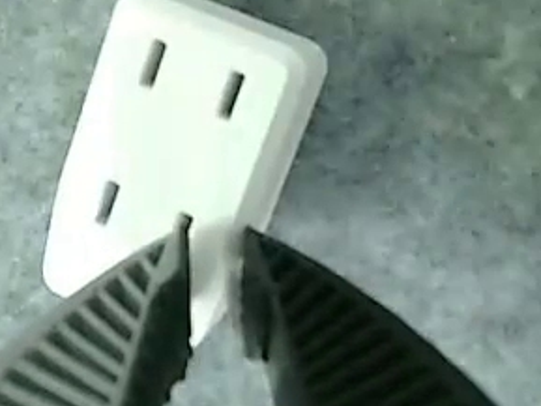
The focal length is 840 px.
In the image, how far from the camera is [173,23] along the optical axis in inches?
4.73

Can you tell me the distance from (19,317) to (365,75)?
7.6 centimetres

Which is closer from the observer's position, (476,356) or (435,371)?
(435,371)

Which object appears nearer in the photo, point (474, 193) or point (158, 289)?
point (158, 289)

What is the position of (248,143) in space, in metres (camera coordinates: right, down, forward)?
(-0.003, -0.009, 0.121)

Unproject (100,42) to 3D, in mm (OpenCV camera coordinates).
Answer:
(-28, -27, 139)

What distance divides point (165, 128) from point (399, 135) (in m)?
0.037

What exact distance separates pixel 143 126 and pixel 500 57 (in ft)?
0.180

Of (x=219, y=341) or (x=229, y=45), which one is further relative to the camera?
(x=219, y=341)

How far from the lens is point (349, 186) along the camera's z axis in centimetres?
13.6

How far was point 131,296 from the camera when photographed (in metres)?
0.111

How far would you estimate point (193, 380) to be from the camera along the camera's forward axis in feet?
0.497

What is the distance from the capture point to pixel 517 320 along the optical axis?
0.137 m

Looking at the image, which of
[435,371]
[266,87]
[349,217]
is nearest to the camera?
[435,371]

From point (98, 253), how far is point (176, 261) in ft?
0.069

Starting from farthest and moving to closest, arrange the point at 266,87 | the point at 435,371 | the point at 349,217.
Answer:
the point at 349,217 → the point at 266,87 → the point at 435,371

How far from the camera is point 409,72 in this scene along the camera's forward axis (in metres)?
0.130

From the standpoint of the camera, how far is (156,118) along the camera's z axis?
0.409ft

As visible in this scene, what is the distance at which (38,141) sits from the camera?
5.73 inches

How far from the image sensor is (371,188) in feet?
0.445

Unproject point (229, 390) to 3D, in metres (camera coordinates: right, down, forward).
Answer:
(-0.007, 0.032, 0.150)

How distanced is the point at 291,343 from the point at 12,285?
70 millimetres
